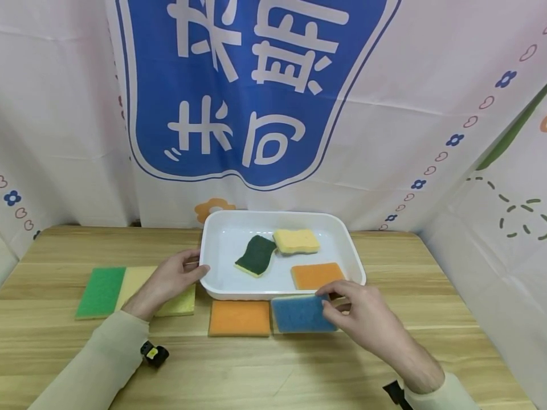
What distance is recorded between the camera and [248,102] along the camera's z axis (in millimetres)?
463

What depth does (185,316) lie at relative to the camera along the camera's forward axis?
533 mm

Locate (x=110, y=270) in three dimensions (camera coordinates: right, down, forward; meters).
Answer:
(-0.349, 0.157, 0.568)

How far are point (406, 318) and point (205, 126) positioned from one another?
24.06 inches

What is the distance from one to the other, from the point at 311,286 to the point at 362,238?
0.864 ft

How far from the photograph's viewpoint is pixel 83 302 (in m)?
0.506

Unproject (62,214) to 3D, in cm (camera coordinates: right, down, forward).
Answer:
(-51.8, 2.7, 64.6)

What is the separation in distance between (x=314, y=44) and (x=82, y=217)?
65.5cm

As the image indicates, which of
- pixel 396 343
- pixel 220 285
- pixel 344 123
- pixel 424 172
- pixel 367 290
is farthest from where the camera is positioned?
pixel 424 172

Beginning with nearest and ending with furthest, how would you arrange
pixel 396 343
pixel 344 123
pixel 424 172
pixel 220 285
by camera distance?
1. pixel 396 343
2. pixel 344 123
3. pixel 220 285
4. pixel 424 172

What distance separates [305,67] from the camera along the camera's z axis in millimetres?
445

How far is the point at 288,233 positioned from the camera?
0.690 m

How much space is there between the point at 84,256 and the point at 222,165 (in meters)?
0.390

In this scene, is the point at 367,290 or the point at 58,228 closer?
the point at 367,290

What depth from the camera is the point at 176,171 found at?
0.556 meters

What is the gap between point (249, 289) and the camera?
1.925 ft

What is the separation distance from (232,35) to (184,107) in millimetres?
146

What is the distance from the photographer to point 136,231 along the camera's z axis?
2.240 ft

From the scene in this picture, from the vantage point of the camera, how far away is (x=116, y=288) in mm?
541

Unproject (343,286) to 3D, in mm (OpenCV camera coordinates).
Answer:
(110, 143, 439)

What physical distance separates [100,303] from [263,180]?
428 millimetres

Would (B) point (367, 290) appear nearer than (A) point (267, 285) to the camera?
Yes
